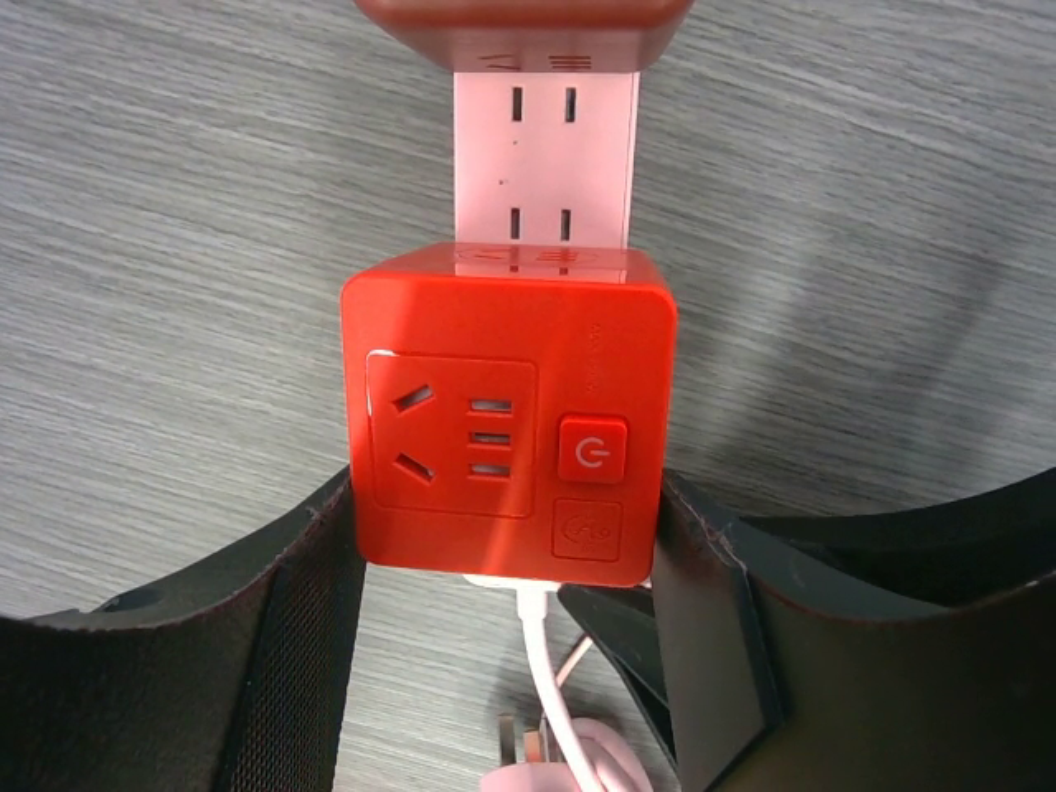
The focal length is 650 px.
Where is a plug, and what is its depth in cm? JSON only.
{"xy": [507, 395], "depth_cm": 11.7}
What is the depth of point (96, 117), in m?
0.188
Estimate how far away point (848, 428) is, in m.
0.203
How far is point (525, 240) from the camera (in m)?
0.166
